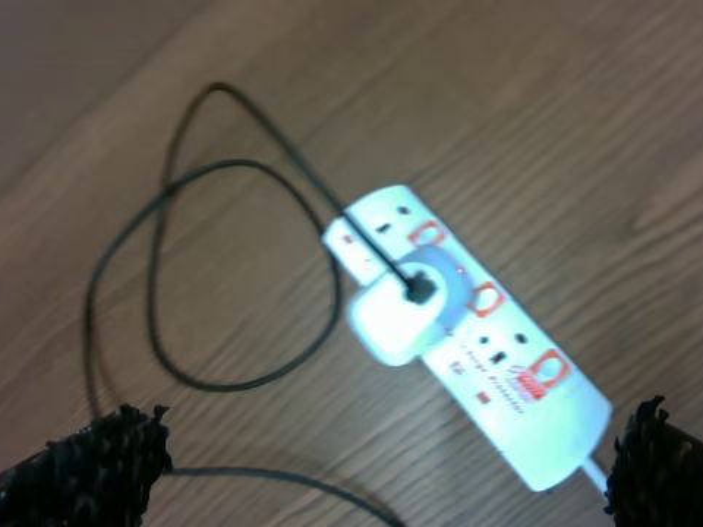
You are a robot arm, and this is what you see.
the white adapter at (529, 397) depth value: 27.1 centimeters
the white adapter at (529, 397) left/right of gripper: right
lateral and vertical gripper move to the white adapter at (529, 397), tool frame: right: 7.7 centimeters and down: 11.2 centimeters
